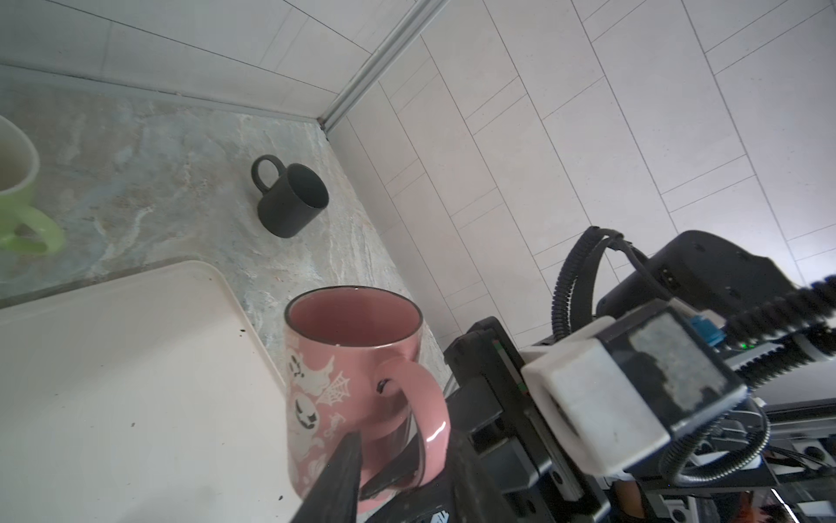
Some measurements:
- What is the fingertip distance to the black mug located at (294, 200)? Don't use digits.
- Forty-four centimetres.
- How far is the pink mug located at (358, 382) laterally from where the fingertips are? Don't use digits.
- Left two centimetres.
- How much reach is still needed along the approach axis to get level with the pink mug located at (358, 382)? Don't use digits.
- Five centimetres.
